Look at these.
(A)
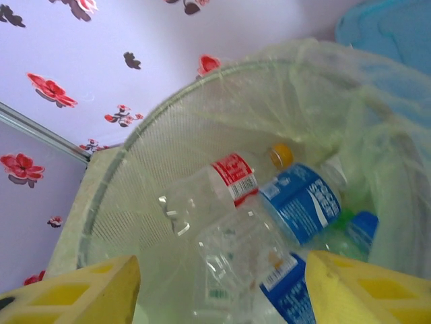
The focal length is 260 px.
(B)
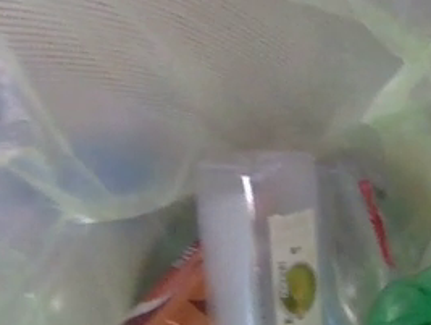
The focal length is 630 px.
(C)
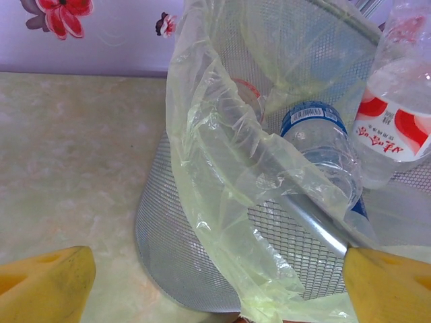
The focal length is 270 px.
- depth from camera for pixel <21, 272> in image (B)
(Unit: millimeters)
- ~287 millimetres
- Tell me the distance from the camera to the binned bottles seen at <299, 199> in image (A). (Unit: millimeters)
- ~216 millimetres
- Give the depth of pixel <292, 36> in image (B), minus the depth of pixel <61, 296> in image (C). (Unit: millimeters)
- 214 millimetres
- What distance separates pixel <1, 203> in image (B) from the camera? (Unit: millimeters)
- ~261 millimetres
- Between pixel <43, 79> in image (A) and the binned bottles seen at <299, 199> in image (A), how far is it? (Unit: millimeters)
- ~657 millimetres
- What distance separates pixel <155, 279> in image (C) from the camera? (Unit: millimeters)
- ~306 millimetres
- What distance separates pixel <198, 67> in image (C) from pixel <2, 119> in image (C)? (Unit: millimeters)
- ~363 millimetres
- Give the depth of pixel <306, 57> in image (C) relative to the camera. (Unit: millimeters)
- ~267 millimetres
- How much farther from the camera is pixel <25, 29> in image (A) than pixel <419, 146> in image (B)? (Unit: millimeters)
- 171 millimetres
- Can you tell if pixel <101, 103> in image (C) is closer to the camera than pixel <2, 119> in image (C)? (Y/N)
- N
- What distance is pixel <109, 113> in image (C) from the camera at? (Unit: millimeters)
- ~422 millimetres
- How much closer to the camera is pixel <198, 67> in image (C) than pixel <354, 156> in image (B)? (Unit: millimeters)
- 276 millimetres
